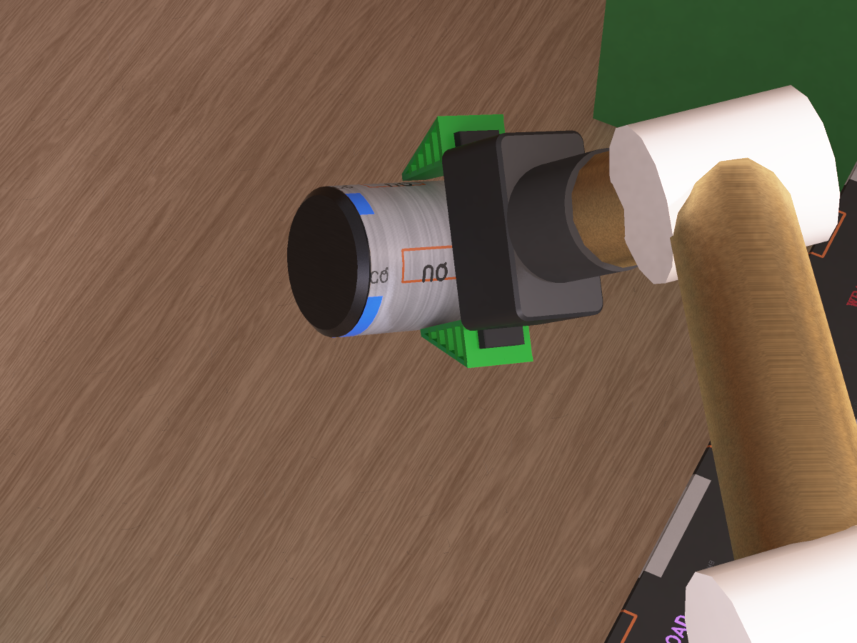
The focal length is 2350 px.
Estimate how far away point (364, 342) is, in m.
2.665
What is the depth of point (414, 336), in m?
2.673
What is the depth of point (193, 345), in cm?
265.7
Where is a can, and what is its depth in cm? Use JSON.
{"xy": [373, 258], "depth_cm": 111.6}
